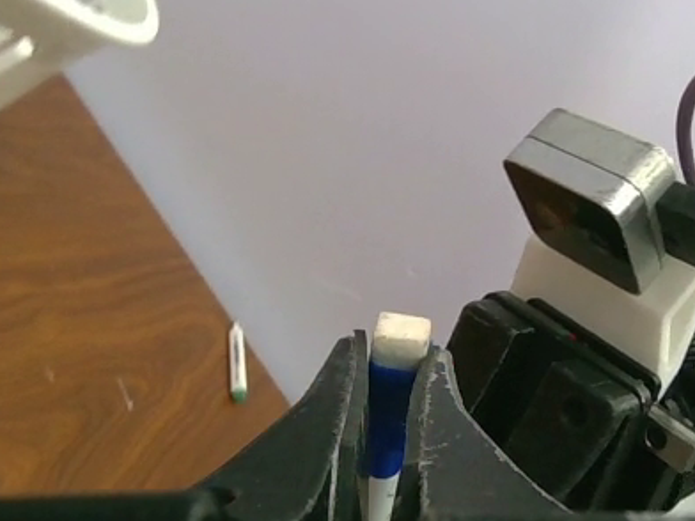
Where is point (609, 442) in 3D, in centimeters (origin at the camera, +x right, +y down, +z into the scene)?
(6.9, 4.8, 17.6)

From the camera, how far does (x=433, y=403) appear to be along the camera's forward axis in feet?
0.357

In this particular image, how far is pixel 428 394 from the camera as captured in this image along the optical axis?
0.113 m

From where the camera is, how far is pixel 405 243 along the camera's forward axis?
732 mm

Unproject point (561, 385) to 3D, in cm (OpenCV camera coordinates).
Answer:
(5.6, 3.3, 17.5)

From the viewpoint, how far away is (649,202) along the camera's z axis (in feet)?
0.536

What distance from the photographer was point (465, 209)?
0.714m

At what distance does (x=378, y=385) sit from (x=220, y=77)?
68.1 cm

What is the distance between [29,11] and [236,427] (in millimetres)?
364

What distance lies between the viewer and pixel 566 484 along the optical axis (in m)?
0.172

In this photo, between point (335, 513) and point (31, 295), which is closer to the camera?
point (335, 513)

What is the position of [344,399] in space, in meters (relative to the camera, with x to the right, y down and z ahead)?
(0.000, 0.022, 0.112)

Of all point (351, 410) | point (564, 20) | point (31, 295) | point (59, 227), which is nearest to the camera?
point (351, 410)

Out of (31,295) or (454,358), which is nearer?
(454,358)

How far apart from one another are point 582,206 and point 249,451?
113mm

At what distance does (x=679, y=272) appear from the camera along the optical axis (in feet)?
0.573

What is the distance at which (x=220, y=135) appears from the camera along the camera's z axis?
2.535ft

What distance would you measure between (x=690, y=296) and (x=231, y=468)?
0.140 meters

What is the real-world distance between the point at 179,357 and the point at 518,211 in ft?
1.170

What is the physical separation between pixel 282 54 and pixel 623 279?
0.629 meters

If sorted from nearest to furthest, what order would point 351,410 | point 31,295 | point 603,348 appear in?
1. point 351,410
2. point 603,348
3. point 31,295

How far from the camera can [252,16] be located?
2.479 feet

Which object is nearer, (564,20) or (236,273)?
(564,20)
